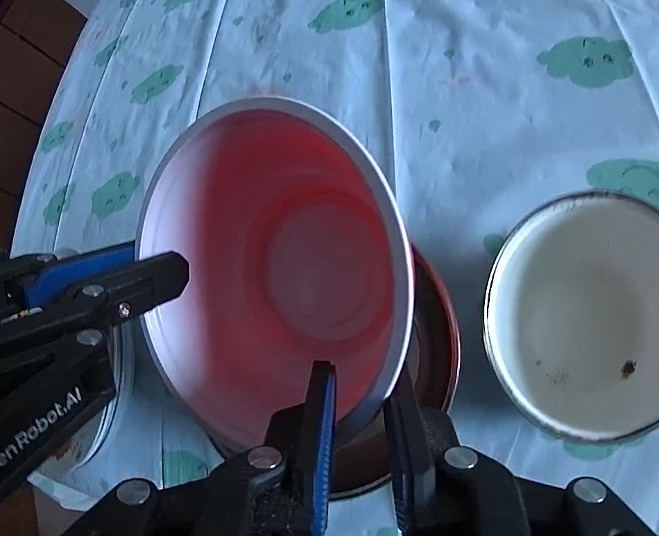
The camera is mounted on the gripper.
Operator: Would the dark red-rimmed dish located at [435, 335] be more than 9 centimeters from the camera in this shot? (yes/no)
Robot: Yes
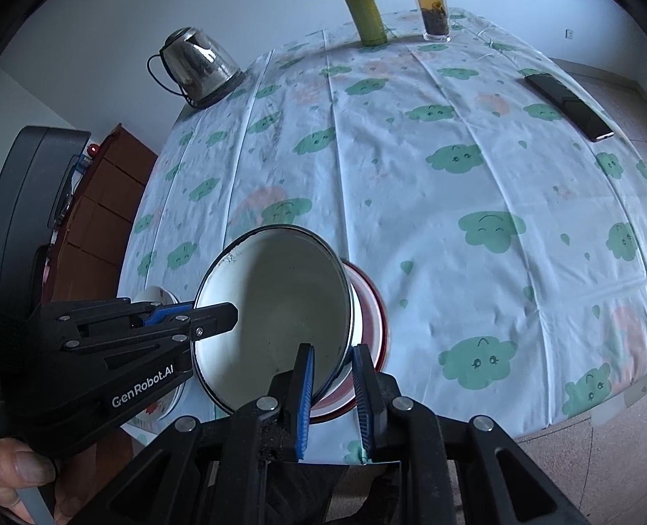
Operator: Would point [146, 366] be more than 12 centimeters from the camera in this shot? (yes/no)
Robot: No
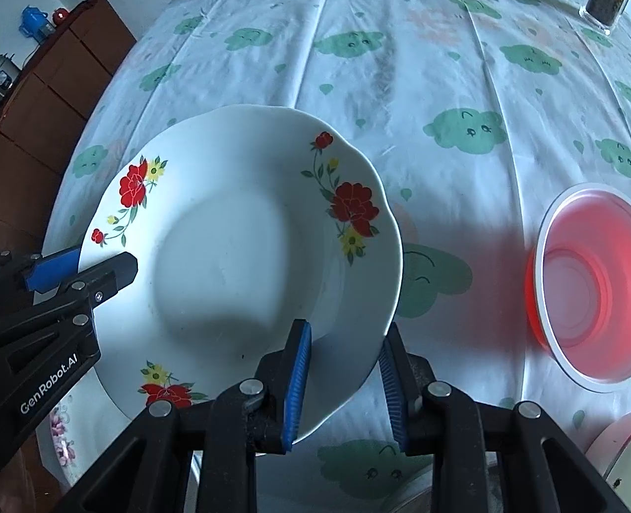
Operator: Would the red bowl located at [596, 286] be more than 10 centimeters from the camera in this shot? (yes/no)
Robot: Yes
